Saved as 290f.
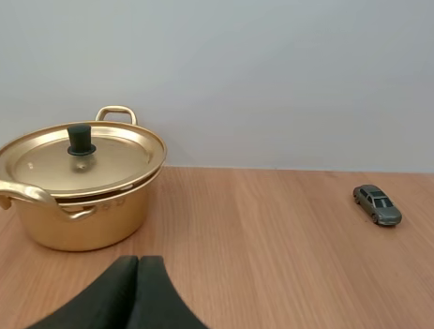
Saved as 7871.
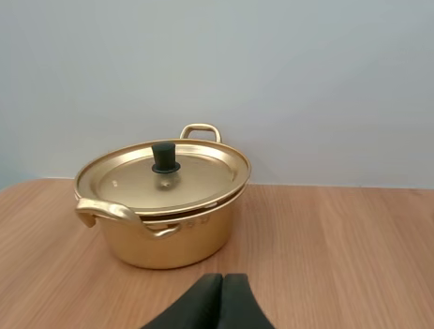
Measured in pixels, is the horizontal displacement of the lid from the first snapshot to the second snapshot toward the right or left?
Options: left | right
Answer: right
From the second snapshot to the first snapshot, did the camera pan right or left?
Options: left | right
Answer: right
